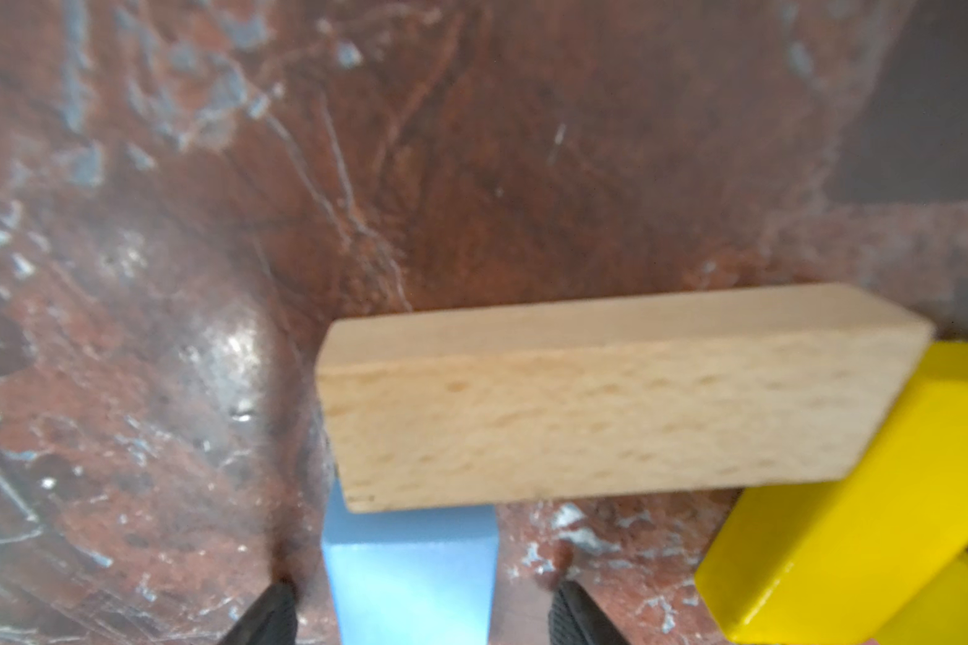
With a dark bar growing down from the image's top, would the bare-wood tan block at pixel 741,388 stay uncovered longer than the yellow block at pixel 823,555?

no

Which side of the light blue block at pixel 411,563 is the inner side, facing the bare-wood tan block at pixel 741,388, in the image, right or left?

right

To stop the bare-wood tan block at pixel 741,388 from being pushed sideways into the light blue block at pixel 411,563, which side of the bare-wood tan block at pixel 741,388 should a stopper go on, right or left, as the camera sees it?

left

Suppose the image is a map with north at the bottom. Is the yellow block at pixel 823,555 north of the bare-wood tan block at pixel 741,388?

yes

